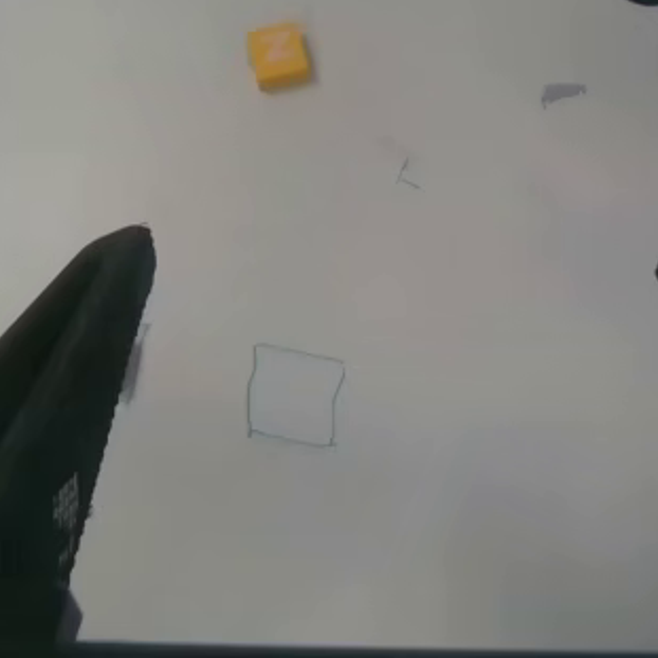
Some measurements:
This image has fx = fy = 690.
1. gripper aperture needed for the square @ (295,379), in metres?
0.05 metres
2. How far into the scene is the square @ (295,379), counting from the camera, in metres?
0.37 metres
